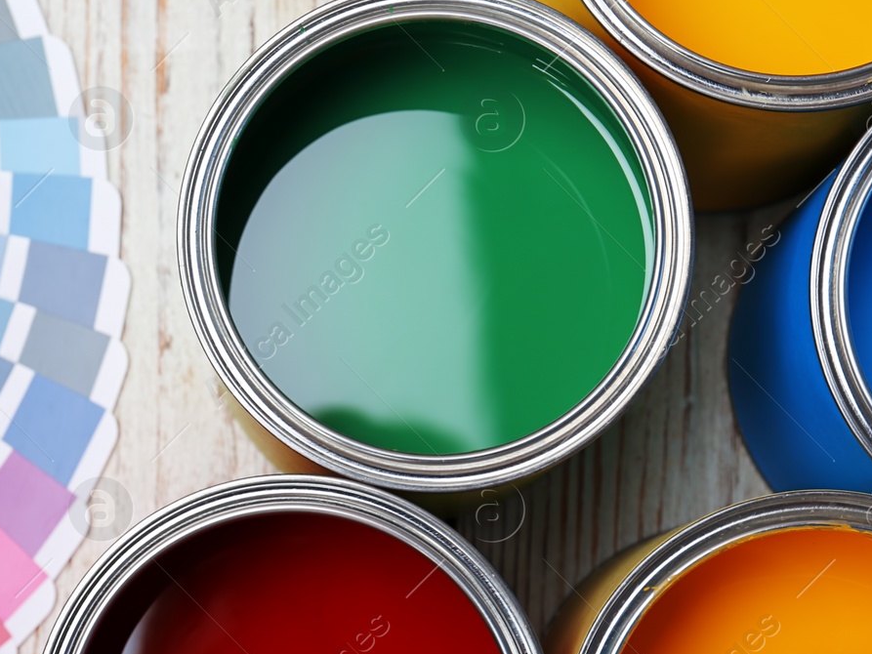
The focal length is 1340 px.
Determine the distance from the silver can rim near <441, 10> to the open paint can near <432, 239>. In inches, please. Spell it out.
Two inches
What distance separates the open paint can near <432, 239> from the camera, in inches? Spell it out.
Eleven inches
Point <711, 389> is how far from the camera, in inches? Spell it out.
Thirteen inches
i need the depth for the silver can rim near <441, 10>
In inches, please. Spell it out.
Eleven inches
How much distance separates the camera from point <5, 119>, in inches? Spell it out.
Thirteen inches
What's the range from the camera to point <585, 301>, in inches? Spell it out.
Eleven inches
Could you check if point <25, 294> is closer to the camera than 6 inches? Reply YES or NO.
NO
